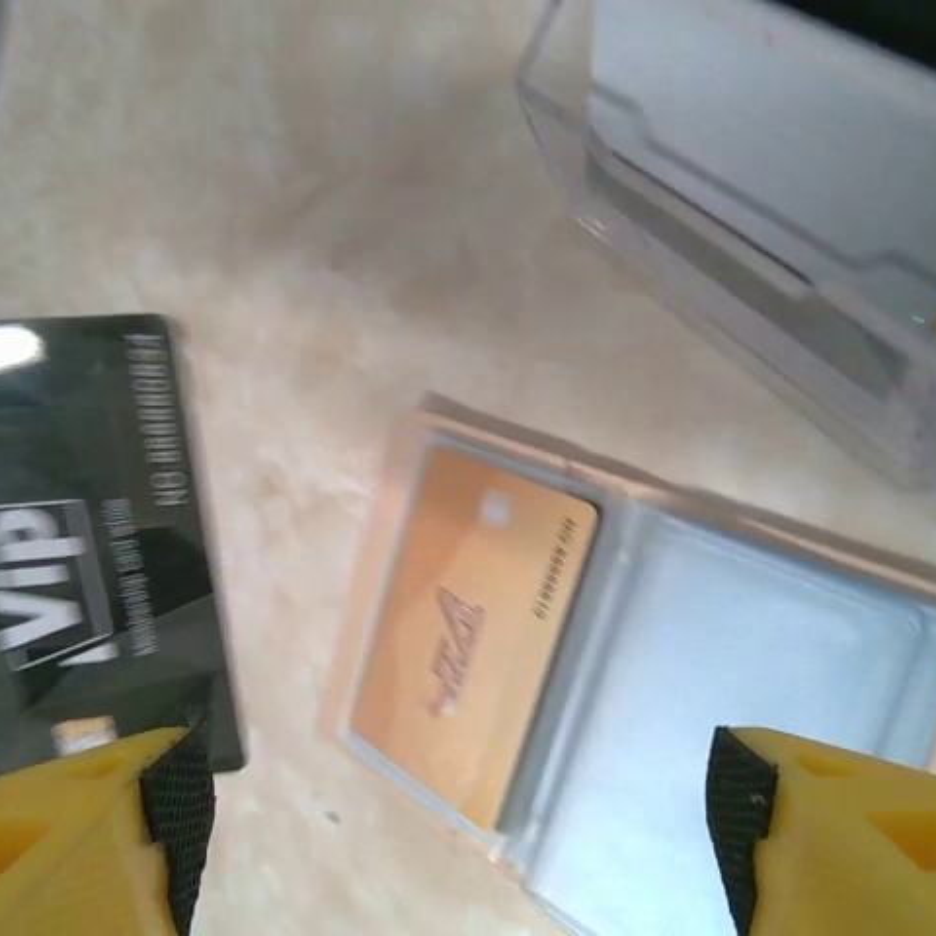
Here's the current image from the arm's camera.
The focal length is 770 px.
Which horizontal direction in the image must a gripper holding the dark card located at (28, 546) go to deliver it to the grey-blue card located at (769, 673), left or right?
right
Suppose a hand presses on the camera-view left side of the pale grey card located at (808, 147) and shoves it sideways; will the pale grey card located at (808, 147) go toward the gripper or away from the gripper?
away from the gripper
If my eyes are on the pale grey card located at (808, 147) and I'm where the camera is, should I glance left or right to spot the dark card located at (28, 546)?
left
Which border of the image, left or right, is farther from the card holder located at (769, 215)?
left
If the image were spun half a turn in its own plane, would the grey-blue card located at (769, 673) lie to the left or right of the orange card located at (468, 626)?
left
